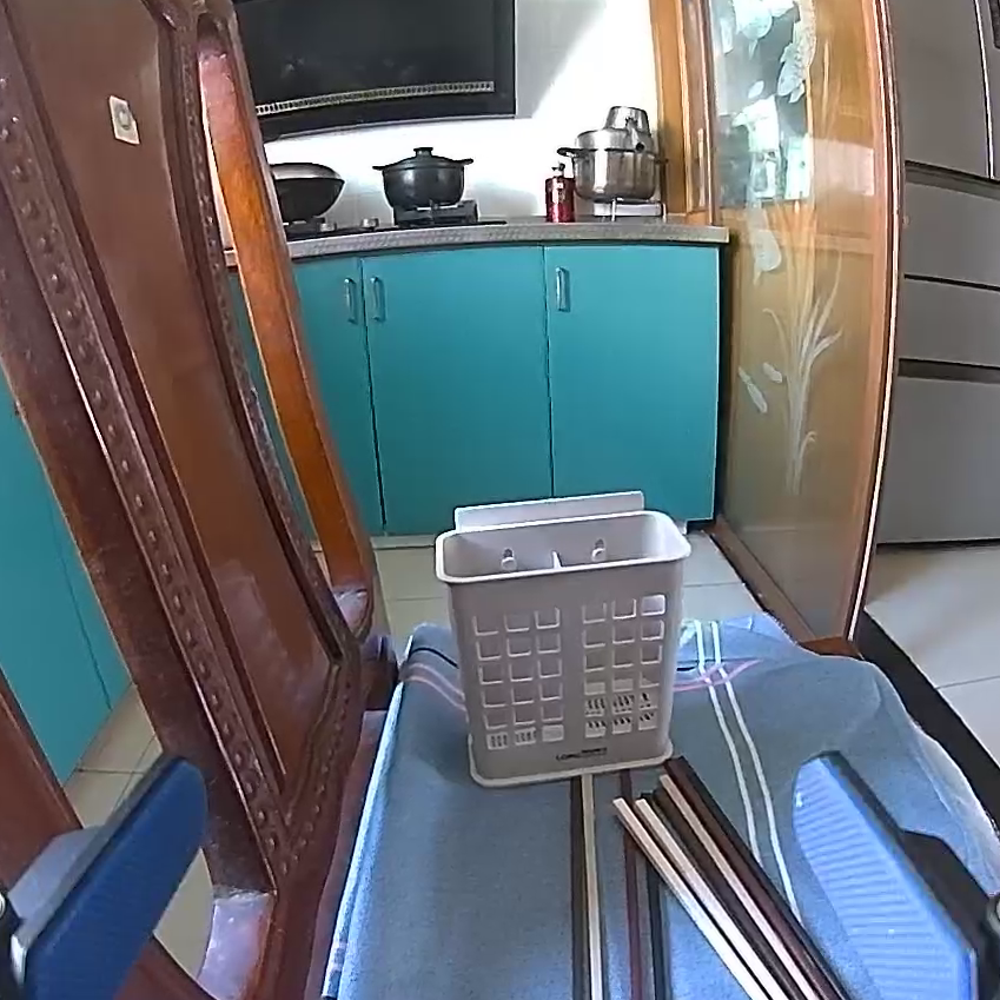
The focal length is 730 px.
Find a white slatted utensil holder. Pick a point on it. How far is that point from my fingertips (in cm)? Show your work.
Where the fingertips would meet: at (494, 745), depth ≈ 13.1 cm
White slatted utensil holder: at (563, 593), depth ≈ 40.9 cm
Forward = object depth - fingertip depth = 40.9 - 13.1 = 27.8 cm
Right of the fingertips ≈ 3.9 cm
Down from the fingertips ≈ -1.4 cm
Distance = √(forward² + right² + down²) = √(27.8² + 3.9² + (-1.4)²) = 28.1 cm
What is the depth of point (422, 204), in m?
1.707
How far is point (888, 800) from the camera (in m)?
0.400
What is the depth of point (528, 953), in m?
0.341
